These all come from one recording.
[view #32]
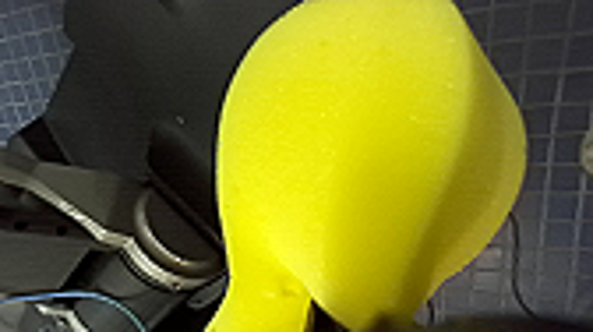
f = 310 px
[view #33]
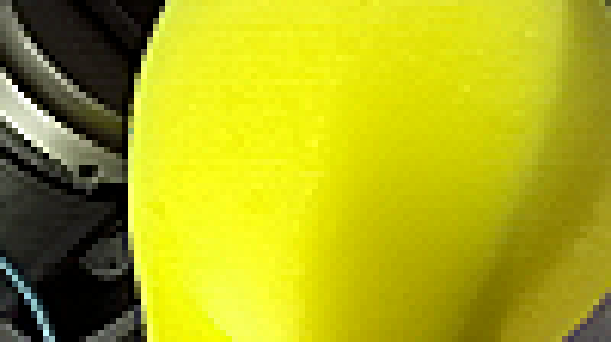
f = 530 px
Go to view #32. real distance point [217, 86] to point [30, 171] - 19.2 centimetres
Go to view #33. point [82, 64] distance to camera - 21.6 centimetres
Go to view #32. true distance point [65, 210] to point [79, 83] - 23.8 centimetres
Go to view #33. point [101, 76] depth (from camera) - 22.0 centimetres
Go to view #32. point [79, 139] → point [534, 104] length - 71.6 centimetres
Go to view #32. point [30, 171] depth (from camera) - 28.6 centimetres
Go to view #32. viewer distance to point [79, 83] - 43.5 centimetres
